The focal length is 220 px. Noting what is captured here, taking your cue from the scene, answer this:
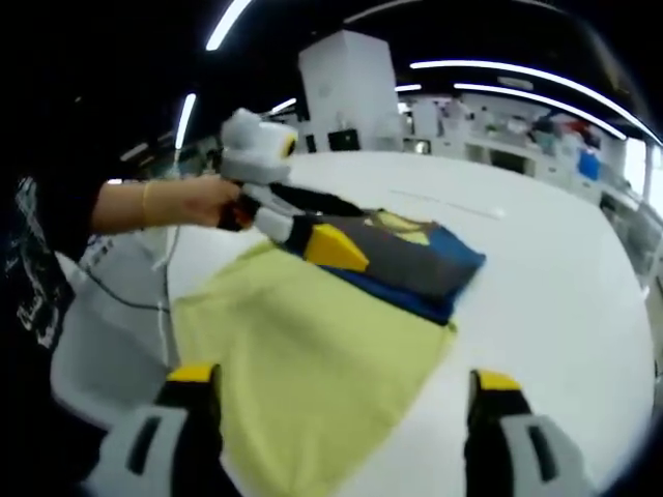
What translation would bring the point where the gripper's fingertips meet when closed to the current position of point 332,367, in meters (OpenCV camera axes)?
(-0.019, 0.038, 0.063)

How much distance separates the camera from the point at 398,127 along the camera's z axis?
2.236 metres

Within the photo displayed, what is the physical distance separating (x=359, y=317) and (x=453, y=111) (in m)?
4.687

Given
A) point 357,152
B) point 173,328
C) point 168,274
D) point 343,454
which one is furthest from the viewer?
point 357,152

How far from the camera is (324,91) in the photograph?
2.338 metres

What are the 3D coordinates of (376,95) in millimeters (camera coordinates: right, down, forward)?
(509, -2447, 2334)

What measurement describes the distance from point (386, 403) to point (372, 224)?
315mm

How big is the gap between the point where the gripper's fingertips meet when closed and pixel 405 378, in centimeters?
7.5

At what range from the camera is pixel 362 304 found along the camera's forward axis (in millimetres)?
249

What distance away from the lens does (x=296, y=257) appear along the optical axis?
353 mm

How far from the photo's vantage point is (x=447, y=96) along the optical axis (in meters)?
3.534

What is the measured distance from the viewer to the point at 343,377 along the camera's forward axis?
0.180 metres

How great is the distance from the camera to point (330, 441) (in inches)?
5.20

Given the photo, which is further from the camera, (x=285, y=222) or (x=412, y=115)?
(x=412, y=115)

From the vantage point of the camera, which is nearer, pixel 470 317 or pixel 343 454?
pixel 343 454

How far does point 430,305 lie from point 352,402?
0.130m

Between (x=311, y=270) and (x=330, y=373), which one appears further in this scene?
(x=311, y=270)

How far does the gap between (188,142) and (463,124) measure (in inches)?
222.50

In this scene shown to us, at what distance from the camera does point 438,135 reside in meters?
1.966

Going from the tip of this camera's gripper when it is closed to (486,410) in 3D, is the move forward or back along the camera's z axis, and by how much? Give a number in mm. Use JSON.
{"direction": "back", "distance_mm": 71}

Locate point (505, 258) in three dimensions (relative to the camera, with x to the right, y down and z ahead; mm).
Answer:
(255, -15, 267)

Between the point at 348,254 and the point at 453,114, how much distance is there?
183.44 inches

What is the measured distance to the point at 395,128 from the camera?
7.452ft

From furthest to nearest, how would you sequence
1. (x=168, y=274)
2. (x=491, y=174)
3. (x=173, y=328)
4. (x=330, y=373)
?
(x=491, y=174)
(x=168, y=274)
(x=173, y=328)
(x=330, y=373)

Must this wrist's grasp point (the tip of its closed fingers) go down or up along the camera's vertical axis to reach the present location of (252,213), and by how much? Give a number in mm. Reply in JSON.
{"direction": "up", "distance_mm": 111}

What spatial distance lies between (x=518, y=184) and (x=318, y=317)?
796 mm

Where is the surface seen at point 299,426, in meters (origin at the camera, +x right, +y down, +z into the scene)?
(-0.034, 0.133, 0.145)
